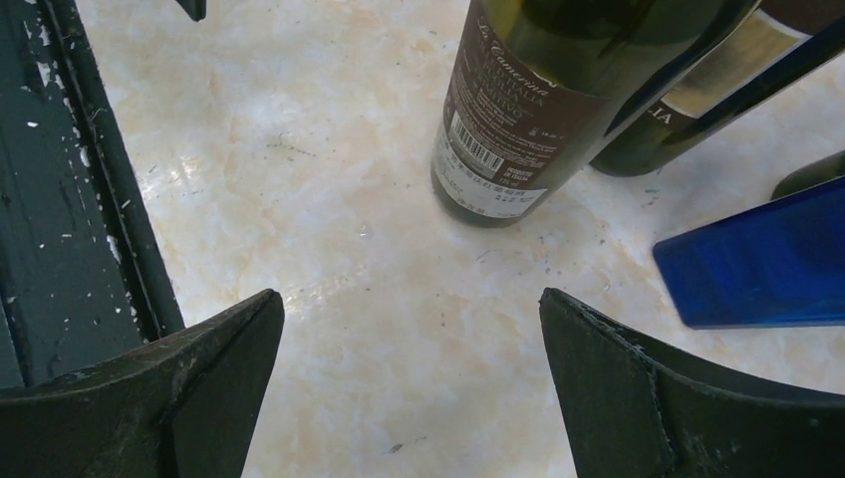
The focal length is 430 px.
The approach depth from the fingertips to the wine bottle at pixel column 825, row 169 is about 12.4 cm.
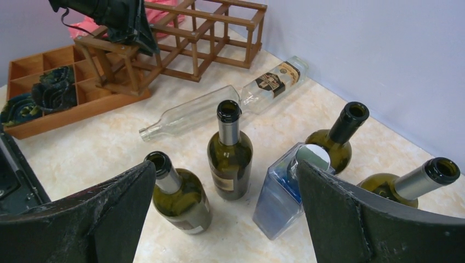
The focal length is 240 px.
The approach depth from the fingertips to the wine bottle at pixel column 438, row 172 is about 4.4 cm.
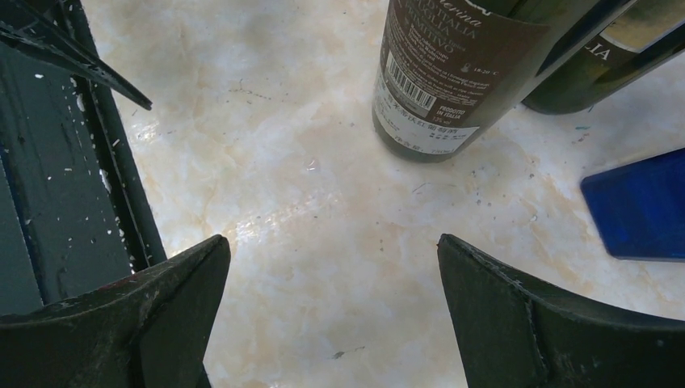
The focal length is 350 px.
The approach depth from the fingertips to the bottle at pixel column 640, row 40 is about 7.8 cm.
